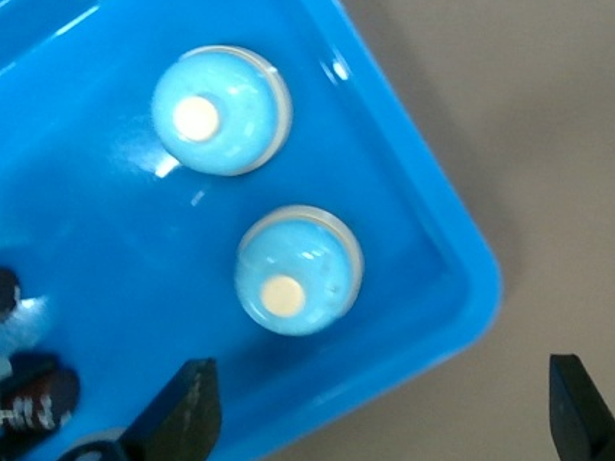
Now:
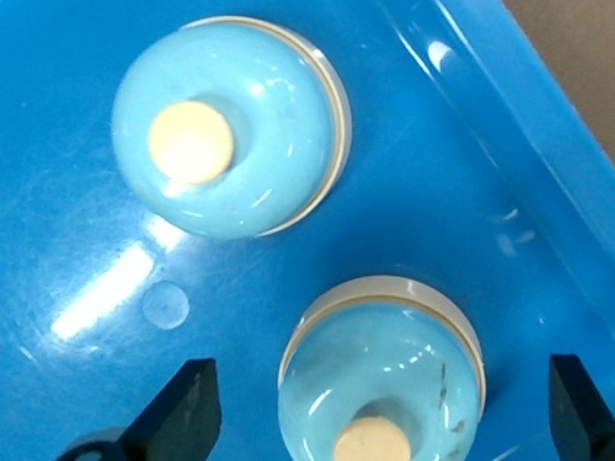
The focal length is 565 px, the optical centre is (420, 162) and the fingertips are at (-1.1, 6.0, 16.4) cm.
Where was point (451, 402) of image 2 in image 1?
[331, 275]
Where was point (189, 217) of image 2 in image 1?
[191, 159]
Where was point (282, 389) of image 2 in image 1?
[239, 258]
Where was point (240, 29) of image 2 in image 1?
[227, 57]
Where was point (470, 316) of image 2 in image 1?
[355, 232]
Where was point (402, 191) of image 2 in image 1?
[320, 155]
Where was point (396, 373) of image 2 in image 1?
[302, 257]
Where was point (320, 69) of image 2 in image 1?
[272, 79]
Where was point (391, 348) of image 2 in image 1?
[303, 245]
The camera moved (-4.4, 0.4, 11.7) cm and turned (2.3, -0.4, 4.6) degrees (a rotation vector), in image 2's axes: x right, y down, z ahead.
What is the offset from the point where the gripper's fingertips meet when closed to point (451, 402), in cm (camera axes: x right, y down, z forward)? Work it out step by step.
Same point in image 1: (331, 275)
Lens distortion: small
With the camera's turn undone = (331, 275) rotated by (-2.3, 0.4, -4.6) degrees = (345, 305)
Shift in x = 345 - 451 = -106 px
Pixels from centre = 345 - 420 = -75 px
Depth = (focal length * move right - pixels from centre * move ahead) / shift = (565 * (-4.4) - (-75) * 11.7) / (-106) = (-2486 - (-877.5)) / (-106) = -1608.5 / (-106) = 15.2 cm
Right of the camera = (x - centre x) * depth / focal length = (451 - 420) * 15.2 / 565 = 0.8 cm
Down from the camera = (y - centre y) * depth / focal length = (402 - 162) * 15.2 / 565 = 6.5 cm
From the fingertips = (right, down, depth) - fingertips = (0.8, 6.5, 15.2) - (-1.1, 6.0, 16.4) = (1.9, 0.5, -1.2) cm
Between the fingers? yes
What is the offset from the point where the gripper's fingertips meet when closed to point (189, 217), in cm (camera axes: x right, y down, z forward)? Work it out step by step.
Same point in image 1: (191, 159)
Lens distortion: small, but there's too little parallax to triangulate reliably
Depth by eye: about 14.4 cm
Right of the camera = (x - centre x) * depth / focal length = (189 - 420) * 14.4 / 565 = -5.9 cm
Down from the camera = (y - centre y) * depth / focal length = (217 - 162) * 14.4 / 565 = 1.4 cm
From the fingertips = (right, down, depth) - fingertips = (-5.9, 1.4, 14.4) - (-1.1, 6.0, 16.4) = (-4.8, -4.6, -2.0) cm
Between the fingers? no
